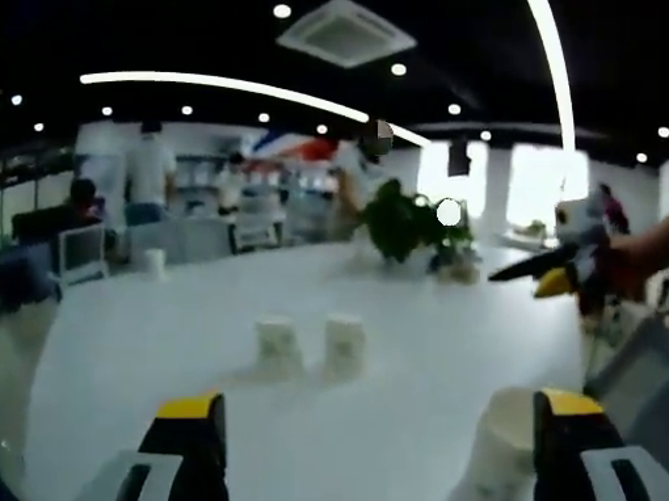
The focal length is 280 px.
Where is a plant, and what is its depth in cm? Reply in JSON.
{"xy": [400, 220], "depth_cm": 83.0}
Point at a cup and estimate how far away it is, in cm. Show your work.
Position in the image: (345, 358)
Edges: (325, 347), (365, 347)
Span in the image = 365 − 325 = 40 px
Real span ≈ 5.4 cm
Depth = focal length × real span ÷ span in the image = 280 × 5.4 ÷ 40 = 37.8 cm
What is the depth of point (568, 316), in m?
0.64
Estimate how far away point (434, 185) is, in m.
5.31
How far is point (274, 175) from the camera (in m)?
4.79
